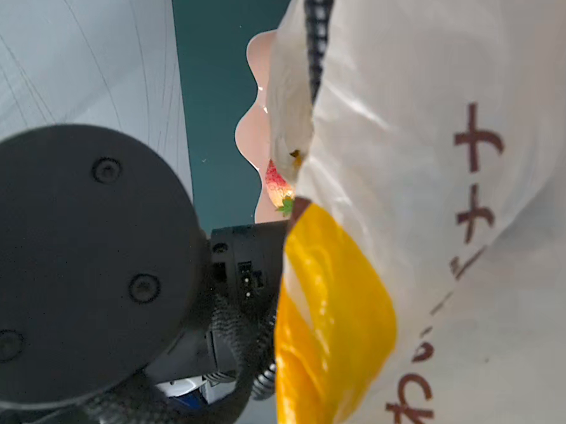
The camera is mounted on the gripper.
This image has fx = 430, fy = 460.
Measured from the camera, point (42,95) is 66.8 cm away.
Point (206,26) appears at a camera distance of 62.4 cm.
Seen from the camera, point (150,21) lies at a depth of 71.5 cm.
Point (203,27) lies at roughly 63.4 cm from the camera.
